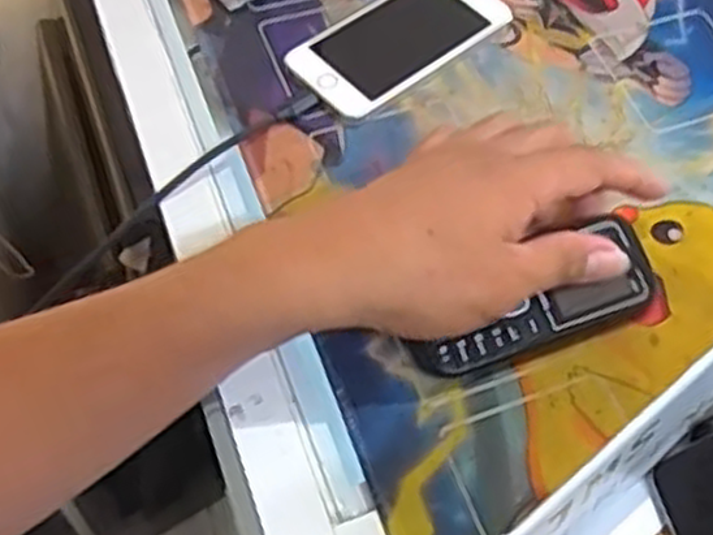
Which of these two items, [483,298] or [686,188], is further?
[686,188]

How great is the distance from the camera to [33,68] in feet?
3.89

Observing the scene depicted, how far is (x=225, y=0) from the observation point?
0.51m

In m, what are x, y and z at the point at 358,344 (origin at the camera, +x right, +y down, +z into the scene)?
(0.001, 0.033, 0.410)

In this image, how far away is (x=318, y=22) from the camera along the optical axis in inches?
19.98

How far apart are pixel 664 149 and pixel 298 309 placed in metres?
0.23

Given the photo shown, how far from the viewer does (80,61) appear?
117.0 cm

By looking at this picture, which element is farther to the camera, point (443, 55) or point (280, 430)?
point (443, 55)

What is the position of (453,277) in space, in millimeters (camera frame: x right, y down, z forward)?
(37, 4, 359)

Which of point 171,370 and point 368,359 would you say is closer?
point 171,370

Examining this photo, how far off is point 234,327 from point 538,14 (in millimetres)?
274

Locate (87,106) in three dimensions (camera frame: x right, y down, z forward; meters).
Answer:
(-0.335, -0.203, 1.205)

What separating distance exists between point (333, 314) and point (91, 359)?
0.296ft

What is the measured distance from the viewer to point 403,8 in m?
0.51

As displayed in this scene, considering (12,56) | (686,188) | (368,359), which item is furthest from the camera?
(12,56)

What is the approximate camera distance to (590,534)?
0.36 m

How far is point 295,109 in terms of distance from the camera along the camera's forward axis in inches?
18.64

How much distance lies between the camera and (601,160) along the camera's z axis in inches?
15.83

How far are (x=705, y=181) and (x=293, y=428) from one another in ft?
0.78

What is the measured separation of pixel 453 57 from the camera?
49.8cm

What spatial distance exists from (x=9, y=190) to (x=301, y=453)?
98.7 cm

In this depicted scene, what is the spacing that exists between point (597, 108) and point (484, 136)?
0.11 metres

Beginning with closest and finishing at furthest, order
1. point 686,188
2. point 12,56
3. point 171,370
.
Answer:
point 171,370 → point 686,188 → point 12,56
